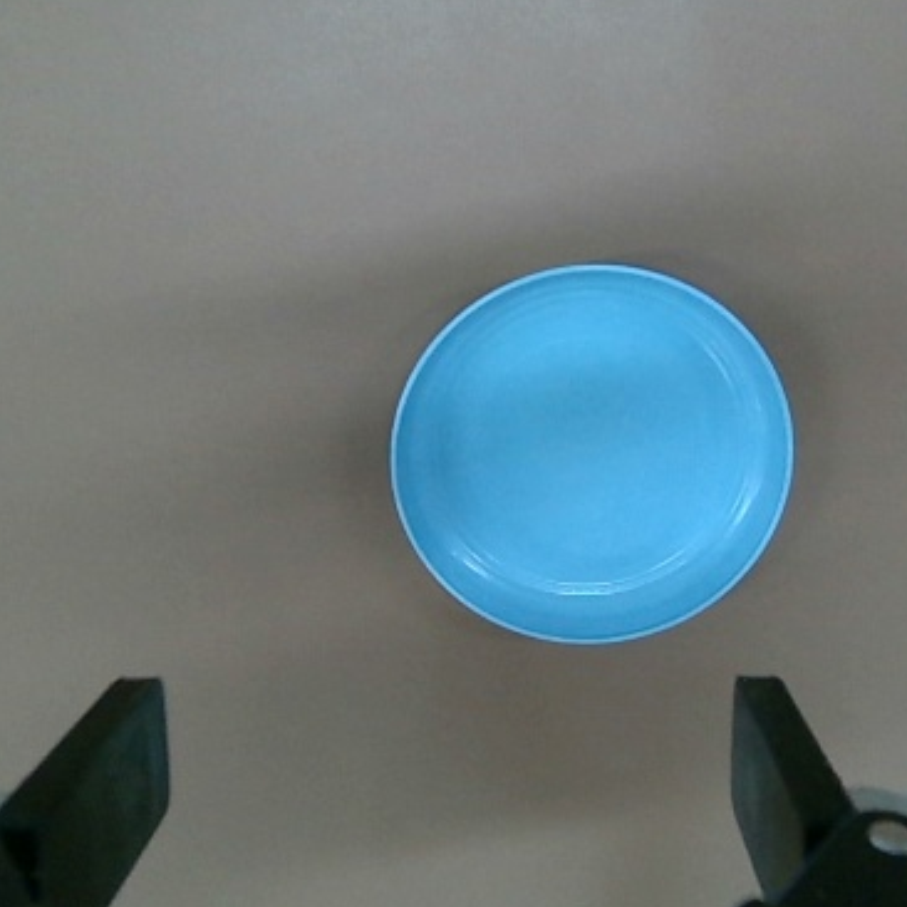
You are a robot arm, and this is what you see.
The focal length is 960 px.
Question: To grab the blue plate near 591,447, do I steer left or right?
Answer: right

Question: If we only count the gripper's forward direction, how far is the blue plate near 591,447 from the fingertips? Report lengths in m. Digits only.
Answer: 0.327

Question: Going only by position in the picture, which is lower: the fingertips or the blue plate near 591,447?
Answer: the fingertips

